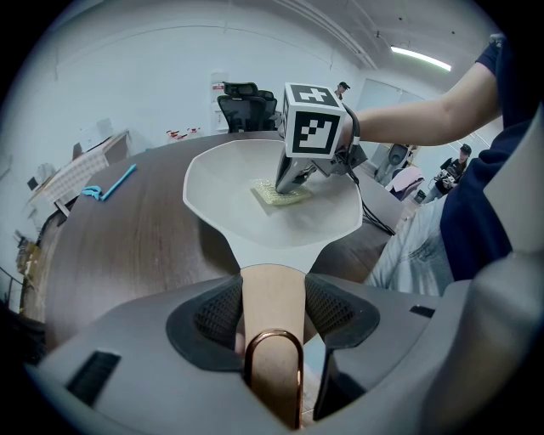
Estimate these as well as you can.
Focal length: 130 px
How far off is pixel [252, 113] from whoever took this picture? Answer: 1236 millimetres
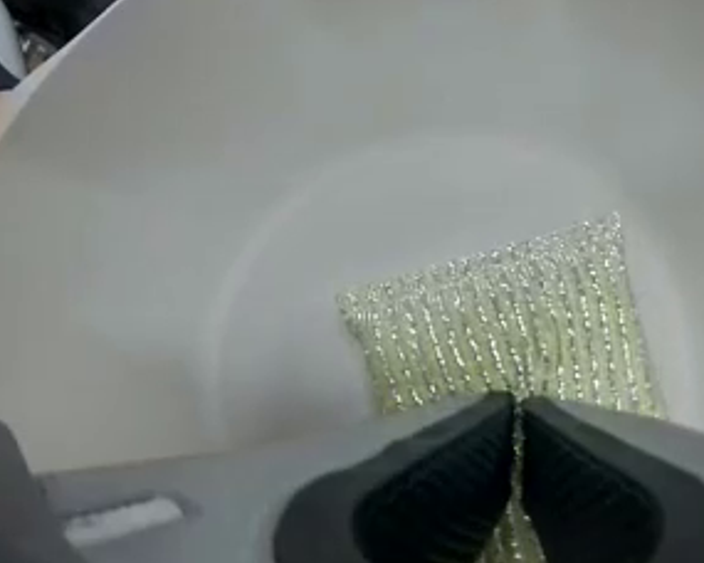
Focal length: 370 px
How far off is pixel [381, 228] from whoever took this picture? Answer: 156 millimetres
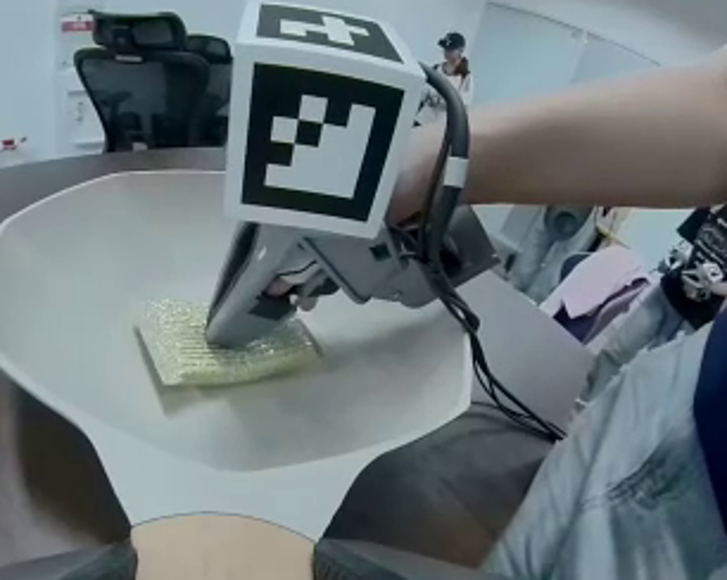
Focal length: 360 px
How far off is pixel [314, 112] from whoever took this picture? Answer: 122 millimetres
